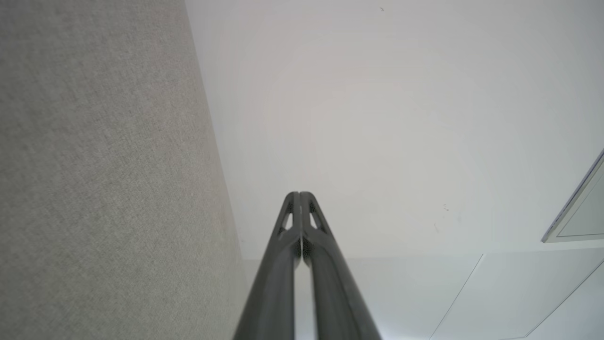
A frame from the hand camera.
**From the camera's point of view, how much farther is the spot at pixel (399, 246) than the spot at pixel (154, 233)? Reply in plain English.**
53.9 centimetres, approximately.

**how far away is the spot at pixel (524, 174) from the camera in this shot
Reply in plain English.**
Its depth is about 60.1 centimetres.

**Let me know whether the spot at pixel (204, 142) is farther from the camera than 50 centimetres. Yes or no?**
No.

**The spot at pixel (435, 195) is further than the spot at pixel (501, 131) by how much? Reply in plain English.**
By about 10.8 centimetres.

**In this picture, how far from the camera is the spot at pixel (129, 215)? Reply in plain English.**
Depth: 19.6 centimetres.

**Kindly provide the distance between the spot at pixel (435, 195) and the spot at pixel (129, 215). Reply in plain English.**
That's roughly 69.6 centimetres.

